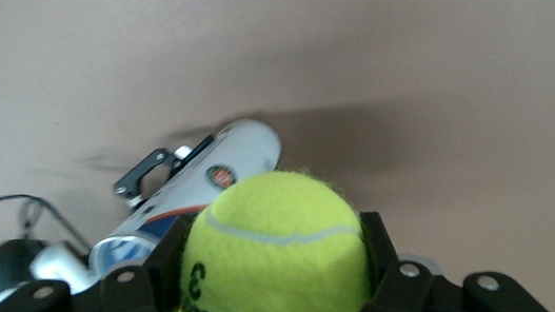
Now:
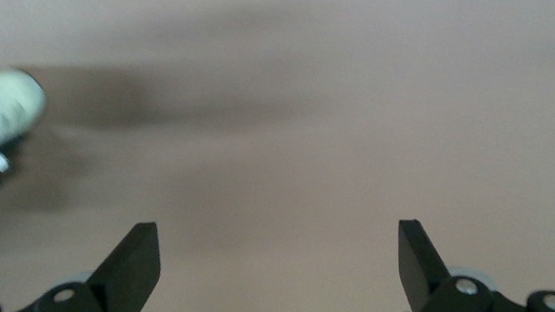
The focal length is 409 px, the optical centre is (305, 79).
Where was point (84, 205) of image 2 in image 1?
hidden
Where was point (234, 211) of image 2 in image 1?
[494, 248]
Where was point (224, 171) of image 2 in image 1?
[483, 205]
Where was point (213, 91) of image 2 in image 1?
[468, 116]
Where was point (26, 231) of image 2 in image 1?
hidden
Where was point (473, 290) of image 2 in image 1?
on the gripper
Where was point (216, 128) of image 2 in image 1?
[472, 158]
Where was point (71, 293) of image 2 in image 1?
on the gripper
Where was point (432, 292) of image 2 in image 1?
on the gripper
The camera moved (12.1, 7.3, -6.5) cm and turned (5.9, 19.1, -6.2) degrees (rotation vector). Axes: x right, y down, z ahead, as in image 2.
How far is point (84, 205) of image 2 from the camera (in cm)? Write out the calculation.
Match in image 1: hidden, so can't triangulate
Depth by eye: about 51.4 cm
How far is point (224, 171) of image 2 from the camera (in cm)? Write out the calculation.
Match in image 1: (483, 205)
Lens distortion: small
Without the rotation = (483, 205) rotated by (-5.9, -19.1, 6.2) degrees = (325, 252)
Disparity in x = 325 - 224 = 101 px
Pixels from centre = 325 - 305 = 20 px
Depth = (focal length * move right - pixels from centre * move ahead) / disparity = (409 * 12.1 - 20 * (-6.5)) / 101 = (4948.9 - (-130)) / 101 = 5078.9 / 101 = 50.3 cm
